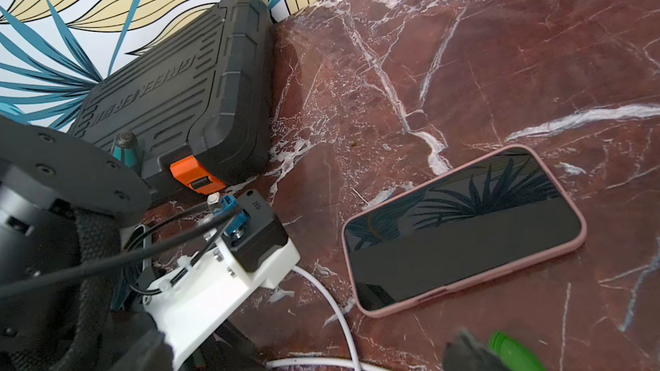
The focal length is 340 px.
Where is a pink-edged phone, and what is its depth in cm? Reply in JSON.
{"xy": [491, 218], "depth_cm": 22.7}
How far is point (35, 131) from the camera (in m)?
0.14
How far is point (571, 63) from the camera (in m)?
0.26
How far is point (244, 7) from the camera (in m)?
0.45
